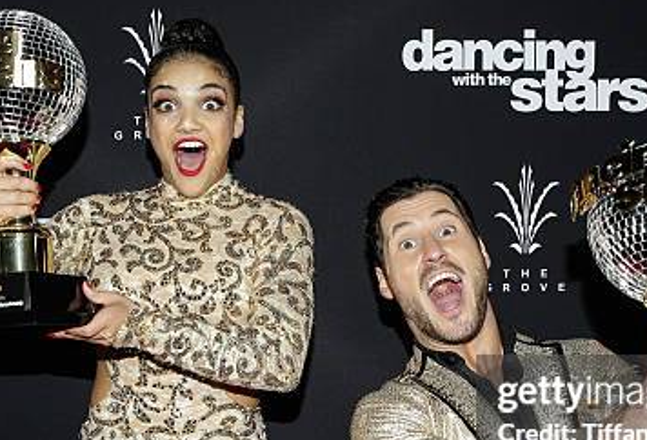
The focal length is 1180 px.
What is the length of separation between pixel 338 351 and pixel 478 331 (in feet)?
2.73

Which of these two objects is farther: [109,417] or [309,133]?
[309,133]

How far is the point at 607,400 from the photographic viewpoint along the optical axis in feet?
7.05

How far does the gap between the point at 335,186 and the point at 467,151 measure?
13.5 inches

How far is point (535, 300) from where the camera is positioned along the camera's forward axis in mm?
2972

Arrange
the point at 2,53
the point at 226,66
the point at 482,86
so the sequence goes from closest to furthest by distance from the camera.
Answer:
1. the point at 2,53
2. the point at 226,66
3. the point at 482,86

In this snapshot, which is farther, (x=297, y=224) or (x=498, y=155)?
(x=498, y=155)

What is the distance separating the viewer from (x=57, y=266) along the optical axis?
2350mm

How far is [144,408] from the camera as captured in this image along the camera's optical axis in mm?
2287

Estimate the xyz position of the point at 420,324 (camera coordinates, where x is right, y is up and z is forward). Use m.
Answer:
(0.18, -0.19, 2.19)

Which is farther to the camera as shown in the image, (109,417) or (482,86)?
(482,86)

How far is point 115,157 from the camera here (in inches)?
117

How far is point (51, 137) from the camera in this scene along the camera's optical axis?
2.12 metres

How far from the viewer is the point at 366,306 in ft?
9.76

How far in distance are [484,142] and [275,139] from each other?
52cm

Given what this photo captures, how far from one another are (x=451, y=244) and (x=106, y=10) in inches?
48.0

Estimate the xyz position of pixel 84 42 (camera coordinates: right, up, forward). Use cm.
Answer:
(-59, 43, 296)

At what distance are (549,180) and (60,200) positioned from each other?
1.22 m

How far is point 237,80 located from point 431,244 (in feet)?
1.77

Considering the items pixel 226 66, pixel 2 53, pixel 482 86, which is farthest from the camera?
pixel 482 86

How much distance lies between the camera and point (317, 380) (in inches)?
117

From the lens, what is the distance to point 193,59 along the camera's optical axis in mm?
2342

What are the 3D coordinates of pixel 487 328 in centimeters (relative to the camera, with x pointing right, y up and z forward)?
(31, -21, 224)
